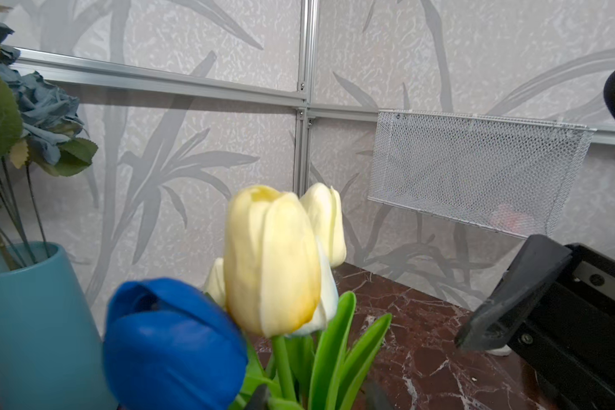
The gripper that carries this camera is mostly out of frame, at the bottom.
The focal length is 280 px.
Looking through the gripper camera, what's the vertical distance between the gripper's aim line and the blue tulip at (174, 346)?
3.7 cm up
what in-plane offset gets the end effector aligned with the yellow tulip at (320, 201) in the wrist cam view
0.3 cm to the right; 3.7 cm up
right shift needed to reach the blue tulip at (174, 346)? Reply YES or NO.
NO
